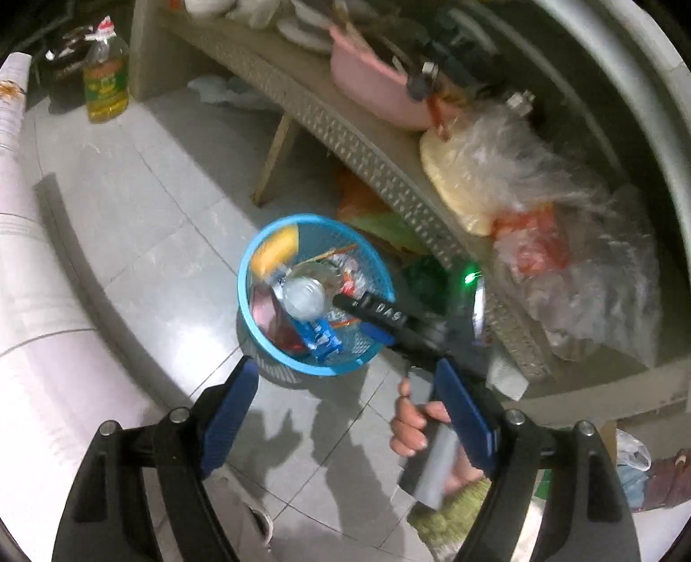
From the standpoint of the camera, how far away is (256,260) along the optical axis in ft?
1.280

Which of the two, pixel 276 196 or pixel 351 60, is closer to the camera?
pixel 351 60

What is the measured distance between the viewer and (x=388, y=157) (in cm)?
35.5

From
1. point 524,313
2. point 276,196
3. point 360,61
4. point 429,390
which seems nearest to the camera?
point 429,390

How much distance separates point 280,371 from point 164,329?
0.257m

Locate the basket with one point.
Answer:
(250,304)

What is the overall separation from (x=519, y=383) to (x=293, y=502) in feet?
1.724

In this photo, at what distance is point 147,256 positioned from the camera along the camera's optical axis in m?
0.479

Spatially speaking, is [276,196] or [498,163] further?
[276,196]

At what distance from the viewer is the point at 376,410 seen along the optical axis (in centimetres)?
60.5

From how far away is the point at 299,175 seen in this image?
74.0 centimetres

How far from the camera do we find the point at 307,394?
0.546 metres

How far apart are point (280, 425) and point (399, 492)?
38.2 cm

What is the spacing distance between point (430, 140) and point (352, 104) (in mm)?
136

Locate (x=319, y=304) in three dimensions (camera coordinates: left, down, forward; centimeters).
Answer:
(3.7, 3.4, 39.7)

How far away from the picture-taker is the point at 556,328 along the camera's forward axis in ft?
1.027

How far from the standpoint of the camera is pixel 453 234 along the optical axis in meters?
0.365

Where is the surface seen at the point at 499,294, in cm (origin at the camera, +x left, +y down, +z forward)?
(-23.2, 1.9, 36.6)
